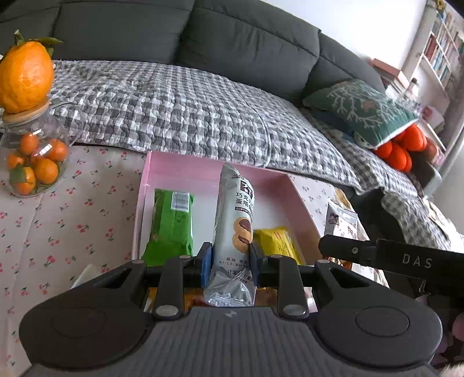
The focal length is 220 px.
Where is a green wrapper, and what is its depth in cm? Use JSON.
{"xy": [171, 240], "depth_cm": 21.7}
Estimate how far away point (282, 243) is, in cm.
29.1
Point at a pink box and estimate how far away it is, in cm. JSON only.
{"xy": [279, 206], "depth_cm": 38.8}
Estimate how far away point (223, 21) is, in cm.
64.2
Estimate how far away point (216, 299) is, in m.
0.117
